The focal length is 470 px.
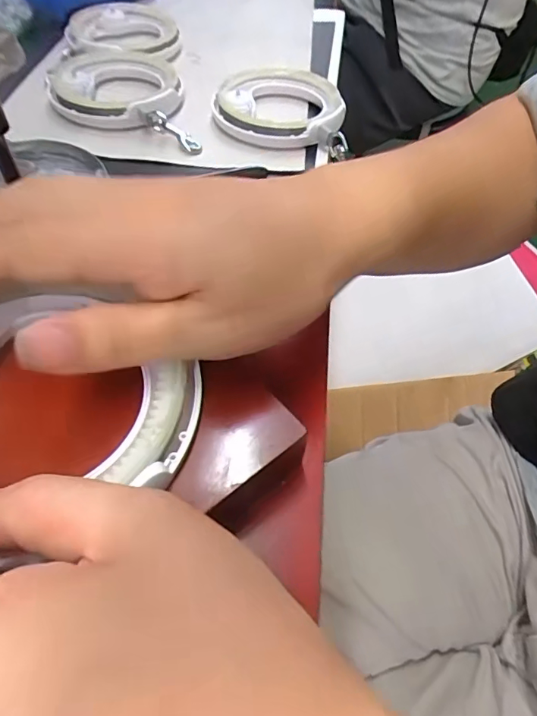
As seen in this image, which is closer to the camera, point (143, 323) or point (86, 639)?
point (86, 639)

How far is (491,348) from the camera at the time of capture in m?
0.811

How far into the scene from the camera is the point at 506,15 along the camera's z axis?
2.975 ft

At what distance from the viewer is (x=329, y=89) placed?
1.609ft

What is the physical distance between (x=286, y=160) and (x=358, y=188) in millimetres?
280

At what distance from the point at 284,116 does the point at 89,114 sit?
20.7 cm

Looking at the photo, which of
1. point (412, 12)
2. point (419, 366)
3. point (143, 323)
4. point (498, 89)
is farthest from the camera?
point (498, 89)

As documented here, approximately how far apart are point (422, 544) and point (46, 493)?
311 mm

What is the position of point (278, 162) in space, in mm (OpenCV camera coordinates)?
(10, -192, 462)

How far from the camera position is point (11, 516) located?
0.425ft

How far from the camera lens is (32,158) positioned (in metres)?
0.416

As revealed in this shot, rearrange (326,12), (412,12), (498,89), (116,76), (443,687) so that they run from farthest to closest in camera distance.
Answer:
1. (498,89)
2. (412,12)
3. (326,12)
4. (116,76)
5. (443,687)

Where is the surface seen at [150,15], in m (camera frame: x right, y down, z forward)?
(-0.148, -0.430, 0.589)

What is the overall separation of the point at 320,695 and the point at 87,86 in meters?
0.540

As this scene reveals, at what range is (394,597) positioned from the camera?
0.337 m

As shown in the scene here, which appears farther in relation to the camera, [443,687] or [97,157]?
[97,157]

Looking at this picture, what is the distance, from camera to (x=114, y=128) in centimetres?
45.3

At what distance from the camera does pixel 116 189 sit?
172 mm

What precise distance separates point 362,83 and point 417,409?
2.063 feet

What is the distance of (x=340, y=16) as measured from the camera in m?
0.657

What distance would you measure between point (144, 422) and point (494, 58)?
1165mm

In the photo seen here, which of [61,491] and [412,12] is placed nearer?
[61,491]

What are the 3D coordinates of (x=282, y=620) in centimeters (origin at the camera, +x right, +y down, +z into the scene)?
(0.3, 6.3, 11.3)
